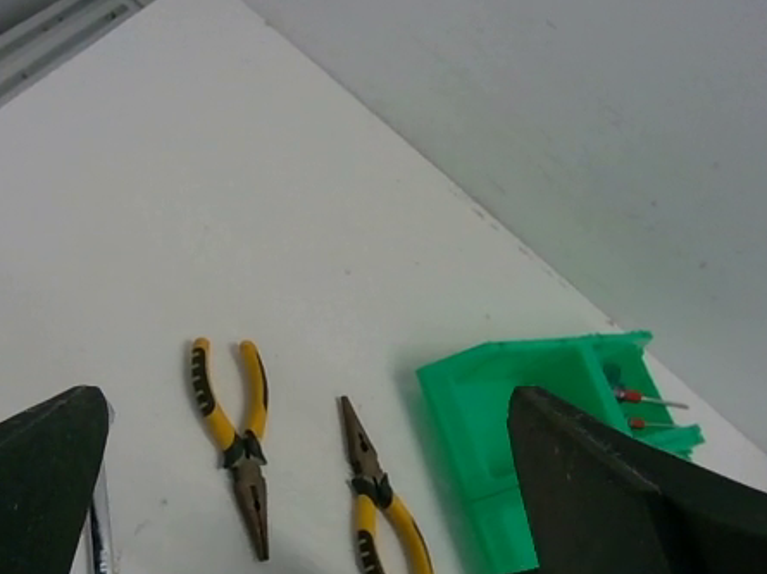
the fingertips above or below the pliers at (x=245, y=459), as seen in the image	Above.
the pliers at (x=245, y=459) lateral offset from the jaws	54 millimetres left.
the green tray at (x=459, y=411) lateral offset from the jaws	113 millimetres right.
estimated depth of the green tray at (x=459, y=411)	565 millimetres.
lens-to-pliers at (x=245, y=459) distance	470 millimetres.
